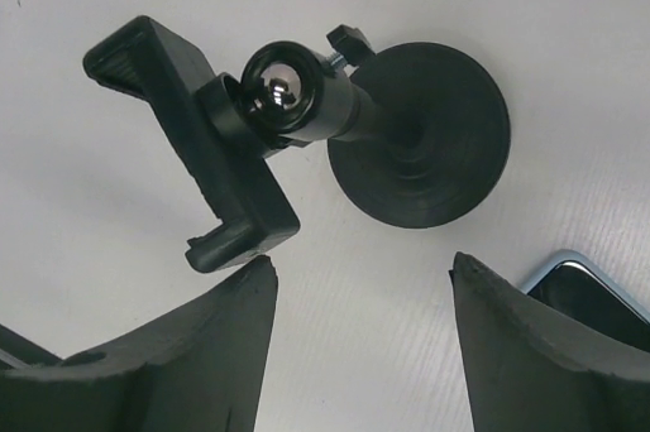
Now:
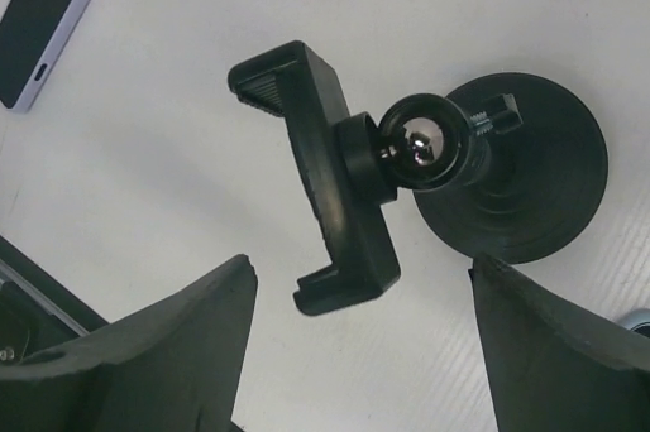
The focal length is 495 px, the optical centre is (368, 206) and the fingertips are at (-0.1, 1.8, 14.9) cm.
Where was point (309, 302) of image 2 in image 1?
[199, 257]
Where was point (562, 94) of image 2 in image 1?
[457, 57]
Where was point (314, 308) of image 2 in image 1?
[203, 262]
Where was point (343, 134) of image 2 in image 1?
[206, 98]
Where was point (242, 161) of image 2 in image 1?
[165, 165]
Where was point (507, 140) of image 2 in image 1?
[409, 107]
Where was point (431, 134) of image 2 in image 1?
[289, 78]
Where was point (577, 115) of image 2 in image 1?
[474, 76]
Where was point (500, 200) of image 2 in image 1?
[411, 165]
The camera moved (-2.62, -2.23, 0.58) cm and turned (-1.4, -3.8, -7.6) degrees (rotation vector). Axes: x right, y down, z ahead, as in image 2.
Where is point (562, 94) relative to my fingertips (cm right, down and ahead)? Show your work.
Match in image 1: (457, 57)
Lens distortion: small
With the camera's turn undone = (457, 57) rotated by (1.4, 3.8, 7.6) degrees = (512, 57)
Parallax in x = 512 - 562 = -50 px
Pixels from centre = 512 - 368 = 144 px
Depth = (focal length * move right - pixels from centre * move ahead) / parallax = (495 * (-2.62) - 144 * 0.58) / (-50) = (-1296.9 - 83.52) / (-50) = -1380.42 / (-50) = 27.6 cm
Right of the camera = (x - centre x) * depth / focal length = (562 - 368) * 27.6 / 495 = 10.8 cm
Down from the camera = (y - centre y) * depth / focal length = (94 - 206) * 27.6 / 495 = -6.2 cm
From the fingertips = (right, down, depth) - fingertips = (10.8, -6.2, 27.6) - (-0.1, 1.8, 14.9) = (10.9, -8.0, 12.7) cm
Between the fingers? no
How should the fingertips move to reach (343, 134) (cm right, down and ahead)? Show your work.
Match in image 1: (206, 98)
Lens distortion: small
With the camera's turn undone = (206, 98) rotated by (1.4, 3.8, 7.6) degrees = (257, 69)
Parallax in x = 257 - 343 = -86 px
Pixels from centre = 257 - 368 = -111 px
Depth = (focal length * move right - pixels from centre * move ahead) / parallax = (495 * (-2.62) - (-111) * 0.58) / (-86) = (-1296.9 - (-64.38)) / (-86) = -1232.52 / (-86) = 14.3 cm
Right of the camera = (x - centre x) * depth / focal length = (343 - 368) * 14.3 / 495 = -0.7 cm
Down from the camera = (y - centre y) * depth / focal length = (134 - 206) * 14.3 / 495 = -2.1 cm
From the fingertips = (right, down, depth) - fingertips = (-0.7, -2.1, 14.3) - (-0.1, 1.8, 14.9) = (-0.6, -3.9, -0.6) cm
Between the fingers? no
